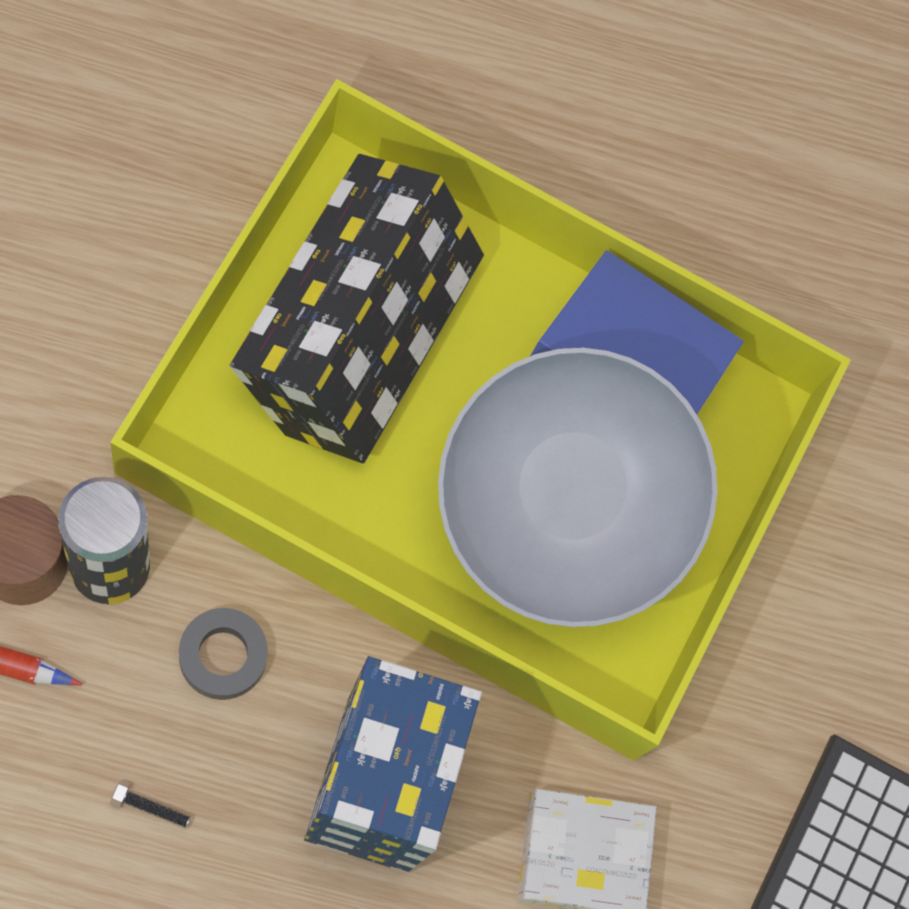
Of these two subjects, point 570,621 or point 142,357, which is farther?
point 142,357

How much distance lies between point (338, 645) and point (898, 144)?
0.566 metres

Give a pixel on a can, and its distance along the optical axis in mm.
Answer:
(105, 539), 1250 mm

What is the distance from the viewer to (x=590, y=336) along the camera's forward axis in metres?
1.372

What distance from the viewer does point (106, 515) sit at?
125.4 cm

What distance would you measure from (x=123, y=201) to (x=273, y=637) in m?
0.328

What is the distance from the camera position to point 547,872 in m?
1.334

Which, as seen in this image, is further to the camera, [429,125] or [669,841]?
[429,125]

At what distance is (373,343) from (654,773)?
34.4cm

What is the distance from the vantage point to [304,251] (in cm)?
136.7

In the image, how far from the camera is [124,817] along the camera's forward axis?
4.386ft

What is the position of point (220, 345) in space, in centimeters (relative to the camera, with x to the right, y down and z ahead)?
(-16.2, -7.5, 143.0)

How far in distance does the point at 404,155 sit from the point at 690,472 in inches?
12.37

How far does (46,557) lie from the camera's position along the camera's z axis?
131.4 cm

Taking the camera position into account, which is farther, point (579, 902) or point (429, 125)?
point (429, 125)

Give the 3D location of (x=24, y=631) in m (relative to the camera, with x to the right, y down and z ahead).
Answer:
(-0.283, 0.116, 1.362)

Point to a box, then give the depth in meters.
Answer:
(359, 307), 1.329 meters

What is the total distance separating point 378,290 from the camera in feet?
4.390

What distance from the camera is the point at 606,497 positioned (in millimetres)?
1366
